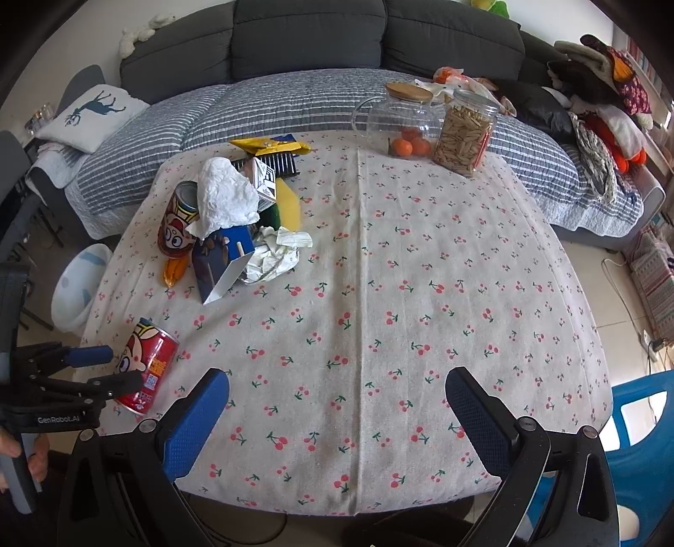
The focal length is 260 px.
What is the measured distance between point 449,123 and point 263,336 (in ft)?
1.430

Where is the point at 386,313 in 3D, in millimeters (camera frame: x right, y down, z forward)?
(46, 17, 252)

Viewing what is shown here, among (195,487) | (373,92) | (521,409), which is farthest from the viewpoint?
(373,92)

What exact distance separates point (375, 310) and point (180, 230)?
22.3 centimetres

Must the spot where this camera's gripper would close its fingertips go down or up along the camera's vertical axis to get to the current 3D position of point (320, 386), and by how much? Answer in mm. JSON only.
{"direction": "down", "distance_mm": 43}

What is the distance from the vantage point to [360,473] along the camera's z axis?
175 millimetres

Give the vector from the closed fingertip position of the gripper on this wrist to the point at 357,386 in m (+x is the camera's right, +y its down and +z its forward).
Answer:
(0.015, 0.042, 0.086)

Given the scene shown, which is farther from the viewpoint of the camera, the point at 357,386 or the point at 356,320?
the point at 356,320

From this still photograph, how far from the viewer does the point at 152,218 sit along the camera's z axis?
345mm

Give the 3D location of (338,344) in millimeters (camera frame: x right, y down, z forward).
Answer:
(0, 45, 238)

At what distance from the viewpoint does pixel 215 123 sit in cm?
45.3

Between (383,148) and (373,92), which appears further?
(373,92)

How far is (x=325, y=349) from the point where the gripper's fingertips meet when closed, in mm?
110

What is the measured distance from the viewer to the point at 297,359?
231 millimetres

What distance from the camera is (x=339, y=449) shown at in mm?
187

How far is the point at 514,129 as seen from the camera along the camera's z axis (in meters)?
0.455

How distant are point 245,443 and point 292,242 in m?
0.190

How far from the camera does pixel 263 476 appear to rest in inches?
6.84

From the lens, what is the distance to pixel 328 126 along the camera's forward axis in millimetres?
458

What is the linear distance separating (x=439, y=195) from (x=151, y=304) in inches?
16.96

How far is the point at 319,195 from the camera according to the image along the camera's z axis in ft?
1.160

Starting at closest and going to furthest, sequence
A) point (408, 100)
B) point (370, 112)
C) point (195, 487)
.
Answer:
1. point (195, 487)
2. point (408, 100)
3. point (370, 112)

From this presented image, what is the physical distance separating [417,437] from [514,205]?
0.410 m

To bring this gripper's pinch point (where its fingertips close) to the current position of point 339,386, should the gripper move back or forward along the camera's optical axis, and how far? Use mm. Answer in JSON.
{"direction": "forward", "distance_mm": 88}

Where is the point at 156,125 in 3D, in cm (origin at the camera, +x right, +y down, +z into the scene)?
(-50.3, -47.1, 46.4)

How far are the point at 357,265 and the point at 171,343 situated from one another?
0.210 metres

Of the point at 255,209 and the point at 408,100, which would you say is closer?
the point at 255,209
